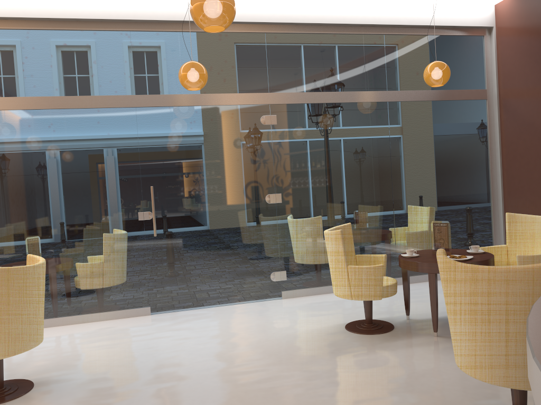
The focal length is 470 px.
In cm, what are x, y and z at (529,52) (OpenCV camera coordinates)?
(333, -193, 602)

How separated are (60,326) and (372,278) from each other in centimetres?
361

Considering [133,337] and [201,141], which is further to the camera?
[201,141]

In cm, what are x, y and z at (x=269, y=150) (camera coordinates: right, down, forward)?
(-2, -67, 595)

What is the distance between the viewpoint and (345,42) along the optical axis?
20.2ft

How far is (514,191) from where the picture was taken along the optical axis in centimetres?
644

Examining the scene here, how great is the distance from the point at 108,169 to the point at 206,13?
3.09 m

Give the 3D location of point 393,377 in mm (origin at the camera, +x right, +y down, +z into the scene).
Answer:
(904, 1287, 3432)

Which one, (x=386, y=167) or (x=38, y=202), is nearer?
(x=38, y=202)

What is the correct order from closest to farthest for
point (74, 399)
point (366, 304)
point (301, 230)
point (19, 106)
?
point (74, 399) < point (366, 304) < point (19, 106) < point (301, 230)

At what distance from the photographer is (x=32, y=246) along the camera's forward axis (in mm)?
5331

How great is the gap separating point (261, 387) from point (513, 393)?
1644 mm

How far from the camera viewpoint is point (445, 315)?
4875mm

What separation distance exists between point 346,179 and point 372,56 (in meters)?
1.68

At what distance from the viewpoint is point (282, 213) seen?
600cm

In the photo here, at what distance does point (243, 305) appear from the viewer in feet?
19.2

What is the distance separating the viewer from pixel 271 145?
596 cm

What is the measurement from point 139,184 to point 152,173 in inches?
8.0

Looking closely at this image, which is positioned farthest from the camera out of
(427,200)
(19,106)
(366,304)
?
(427,200)

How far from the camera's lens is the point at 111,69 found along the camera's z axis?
5.49 m

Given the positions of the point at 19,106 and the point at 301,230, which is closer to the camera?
the point at 19,106

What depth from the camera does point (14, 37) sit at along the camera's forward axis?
17.2ft

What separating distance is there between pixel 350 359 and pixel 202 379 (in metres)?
1.20
